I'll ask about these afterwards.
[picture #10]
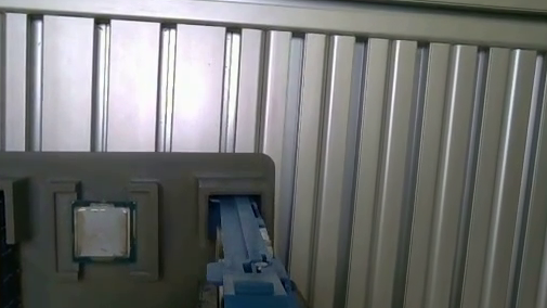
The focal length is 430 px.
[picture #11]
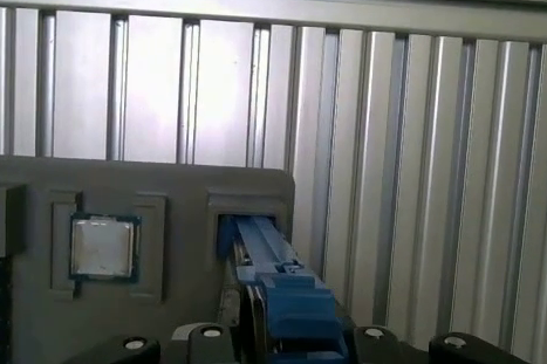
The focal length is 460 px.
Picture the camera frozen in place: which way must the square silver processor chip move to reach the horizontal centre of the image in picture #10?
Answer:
right
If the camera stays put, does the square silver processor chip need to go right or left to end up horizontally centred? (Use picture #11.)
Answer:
right
